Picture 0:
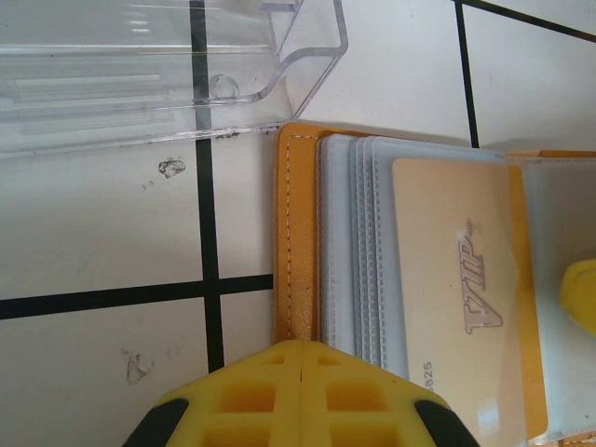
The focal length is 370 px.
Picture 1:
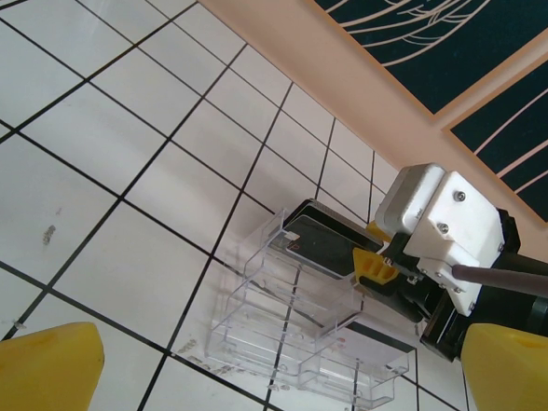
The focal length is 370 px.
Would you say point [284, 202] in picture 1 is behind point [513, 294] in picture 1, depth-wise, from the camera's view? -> yes
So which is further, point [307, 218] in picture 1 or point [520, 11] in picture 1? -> point [520, 11] in picture 1
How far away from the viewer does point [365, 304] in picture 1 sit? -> 45.8cm
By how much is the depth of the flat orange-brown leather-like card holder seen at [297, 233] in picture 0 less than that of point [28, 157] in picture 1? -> 20.7cm
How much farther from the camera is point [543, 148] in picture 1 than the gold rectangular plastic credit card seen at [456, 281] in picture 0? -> 54.0cm
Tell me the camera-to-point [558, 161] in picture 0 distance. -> 12.4cm
